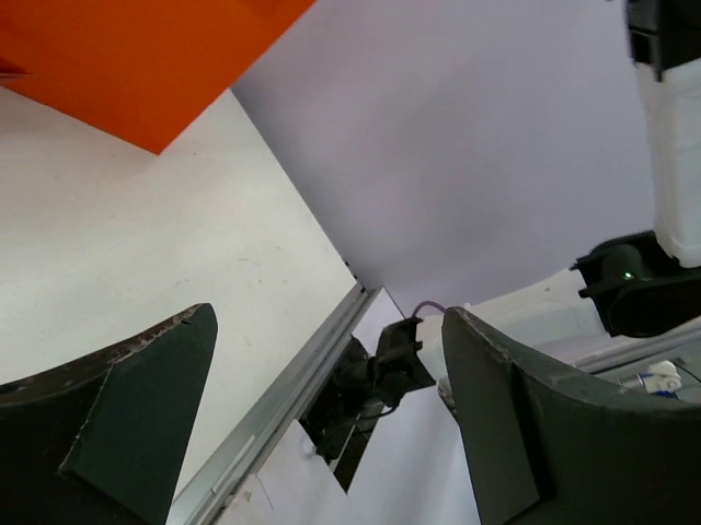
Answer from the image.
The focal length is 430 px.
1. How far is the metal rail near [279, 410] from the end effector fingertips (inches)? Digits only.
15.4
